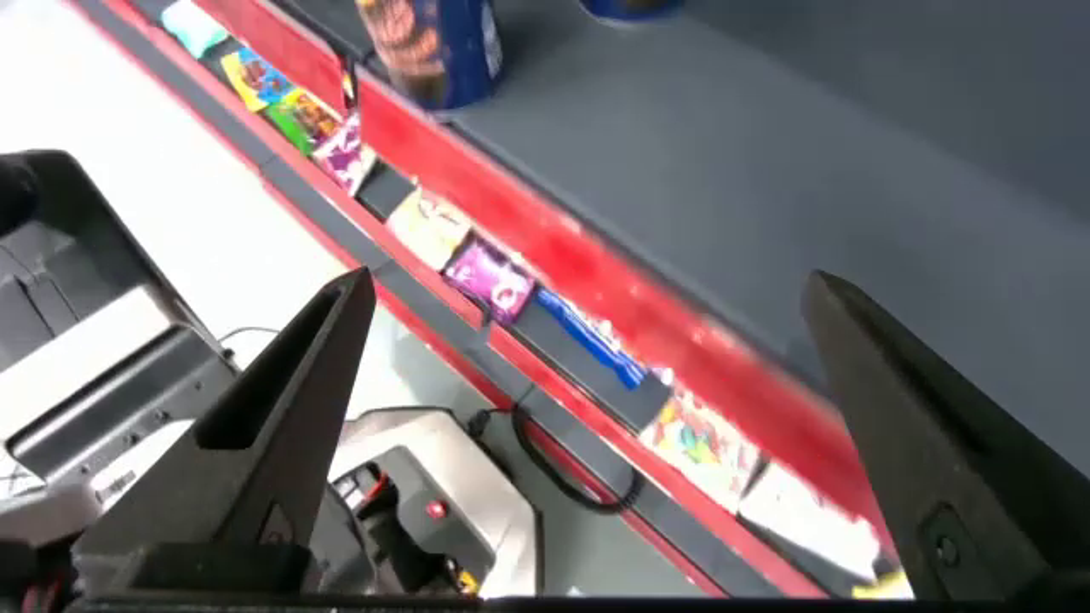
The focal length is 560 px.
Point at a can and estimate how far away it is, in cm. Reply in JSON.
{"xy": [433, 34], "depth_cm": 24.8}
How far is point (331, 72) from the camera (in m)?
0.336
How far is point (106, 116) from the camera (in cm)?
157.9
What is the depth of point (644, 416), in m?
0.635
